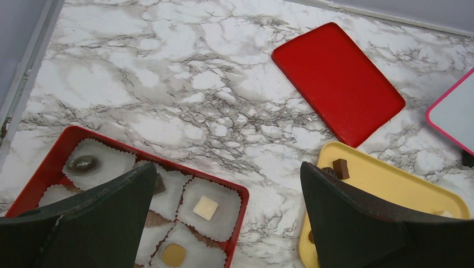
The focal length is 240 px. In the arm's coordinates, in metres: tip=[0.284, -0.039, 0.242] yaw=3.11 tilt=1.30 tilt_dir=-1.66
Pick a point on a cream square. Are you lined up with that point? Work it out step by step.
Cream square: pixel (206, 206)
Where the gripper would land if it went straight down: (200, 210)
Error right in the image ~ 0.007 m
Error up in the image ~ 0.006 m
Image right, in the arm's axes = (cos(yaw), sin(yaw)) = (cos(3.11), sin(3.11)) = (-1.000, 0.032)
Image up, in the arm's axes = (-sin(yaw), cos(yaw)) = (-0.032, -1.000)
Move = error right * image right + error up * image up = 0.007 * (-1.000, 0.032) + 0.006 * (-0.032, -1.000) = (-0.007, -0.006) m
Target = tip + move = (0.284, -0.039) + (-0.007, -0.006) = (0.277, -0.045) m
Distance to move = sqrt((-0.007)**2 + (-0.006)**2) = 0.009 m
Lined up (within 0.02 m)? 0.009 < 0.02, so yes
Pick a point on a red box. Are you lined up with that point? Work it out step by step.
Red box: pixel (48, 176)
Where the gripper would land if it went straight down: (200, 210)
Error right in the image ~ -0.191 m
Error up in the image ~ 0.034 m
Image right, in the arm's axes = (cos(yaw), sin(yaw)) = (cos(3.11), sin(3.11)) = (-1.000, 0.032)
Image up, in the arm's axes = (-sin(yaw), cos(yaw)) = (-0.032, -1.000)
Move = error right * image right + error up * image up = -0.191 * (-1.000, 0.032) + 0.034 * (-0.032, -1.000) = (0.190, -0.040) m
Target = tip + move = (0.284, -0.039) + (0.190, -0.040) = (0.474, -0.079) m
Distance to move = sqrt(0.190**2 + (-0.040)**2) = 0.194 m
Lined up (within 0.02 m)? 0.194 >= 0.02, so no
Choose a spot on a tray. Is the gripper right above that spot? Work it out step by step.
Tray: pixel (341, 84)
Where the gripper would land if it went straight down: (200, 210)
Error right in the image ~ 0.273 m
Error up in the image ~ 0.260 m
Image right, in the arm's axes = (cos(yaw), sin(yaw)) = (cos(3.11), sin(3.11)) = (-1.000, 0.032)
Image up, in the arm's axes = (-sin(yaw), cos(yaw)) = (-0.032, -1.000)
Move = error right * image right + error up * image up = 0.273 * (-1.000, 0.032) + 0.260 * (-0.032, -1.000) = (-0.281, -0.251) m
Target = tip + move = (0.284, -0.039) + (-0.281, -0.251) = (0.003, -0.290) m
Distance to move = sqrt((-0.281)**2 + (-0.251)**2) = 0.377 m
Lined up (within 0.02 m)? 0.377 >= 0.02, so no
